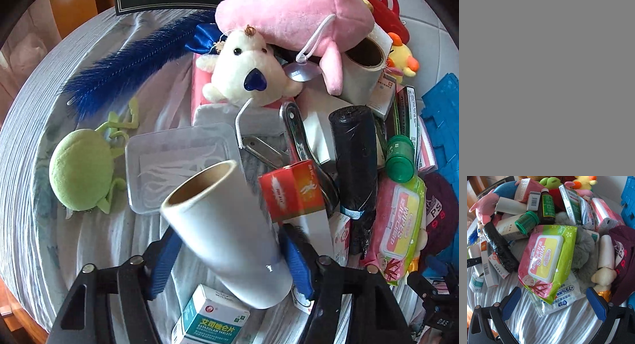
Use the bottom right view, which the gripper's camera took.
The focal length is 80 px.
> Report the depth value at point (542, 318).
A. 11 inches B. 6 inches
B
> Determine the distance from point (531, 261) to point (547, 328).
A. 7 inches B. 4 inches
A
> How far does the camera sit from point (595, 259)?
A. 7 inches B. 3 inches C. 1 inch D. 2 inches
A
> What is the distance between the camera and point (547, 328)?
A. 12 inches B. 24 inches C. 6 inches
C
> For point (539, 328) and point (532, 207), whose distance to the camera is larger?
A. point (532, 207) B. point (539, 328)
A
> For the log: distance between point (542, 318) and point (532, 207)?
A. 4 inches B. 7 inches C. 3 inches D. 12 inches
D
